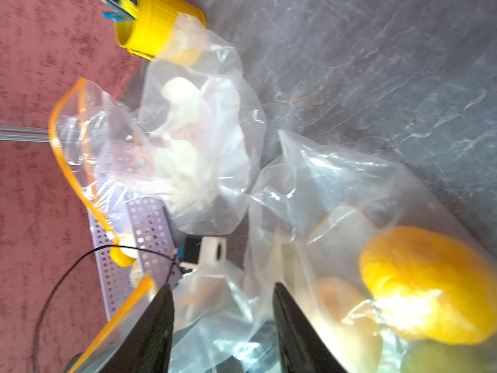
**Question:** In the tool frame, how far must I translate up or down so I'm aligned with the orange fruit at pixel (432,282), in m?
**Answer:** down 0.028

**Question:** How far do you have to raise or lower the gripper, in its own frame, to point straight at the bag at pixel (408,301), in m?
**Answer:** down 0.042

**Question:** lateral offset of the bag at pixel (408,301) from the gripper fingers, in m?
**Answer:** right 0.118

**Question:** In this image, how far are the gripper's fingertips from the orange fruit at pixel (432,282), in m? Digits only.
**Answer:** 0.136

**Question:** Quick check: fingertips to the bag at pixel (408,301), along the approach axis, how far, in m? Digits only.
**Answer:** 0.029

